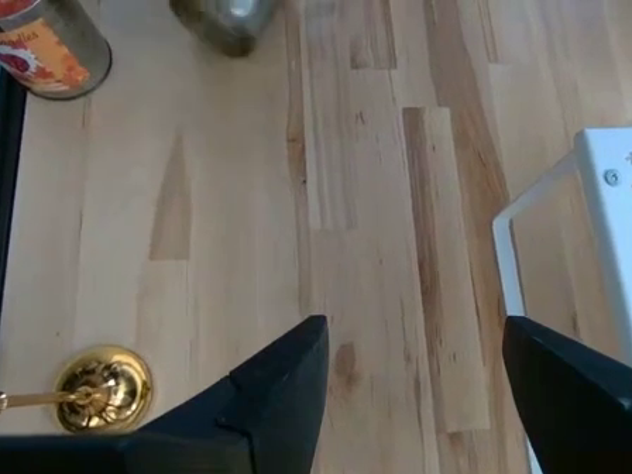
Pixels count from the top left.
With y measured upward from the image's bottom edge, is the y of the brass cup @ (100, 397) less than the y of the silver can @ (48, 44)? Yes.
Suppose the photo is turned upside down. Does the silver can @ (48, 44) end up nearer the bottom than the brass cup @ (100, 397)? Yes.
